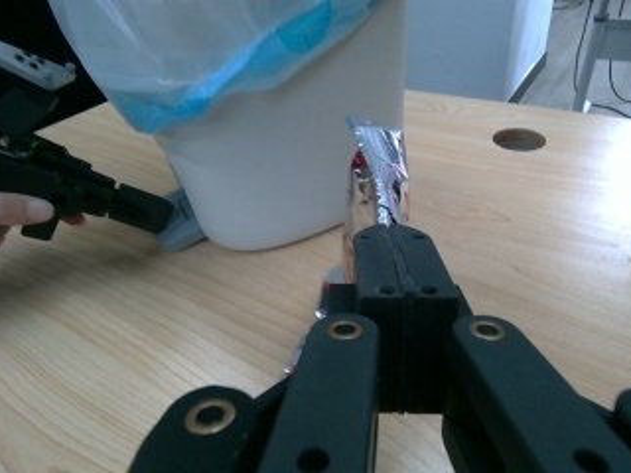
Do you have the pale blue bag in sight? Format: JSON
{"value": true}
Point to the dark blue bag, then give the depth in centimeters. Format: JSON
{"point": null, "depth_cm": null}
